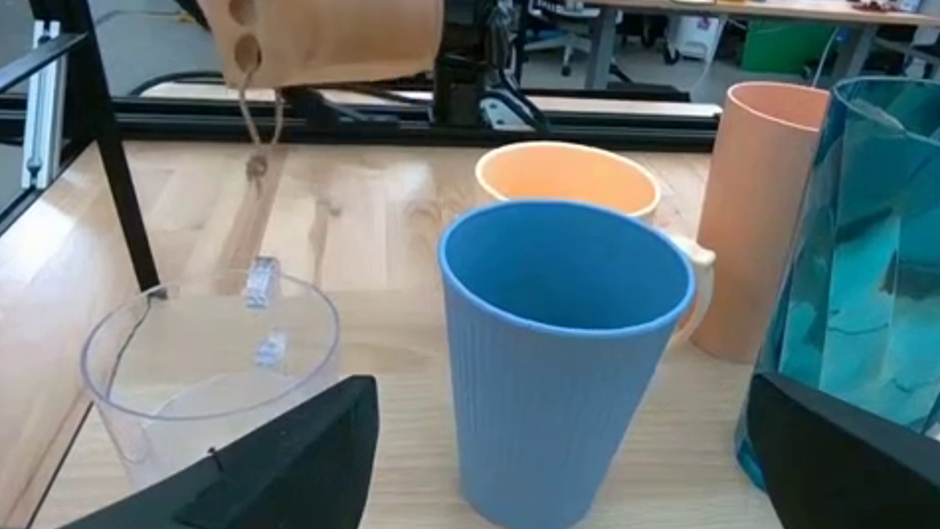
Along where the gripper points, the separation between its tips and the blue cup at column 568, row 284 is 13.8 centimeters.
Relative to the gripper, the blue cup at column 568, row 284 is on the right.
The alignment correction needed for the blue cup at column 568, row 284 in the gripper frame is 1.5 centimeters right and 3.0 centimeters down.
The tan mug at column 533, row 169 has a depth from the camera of 33.0 centimeters.
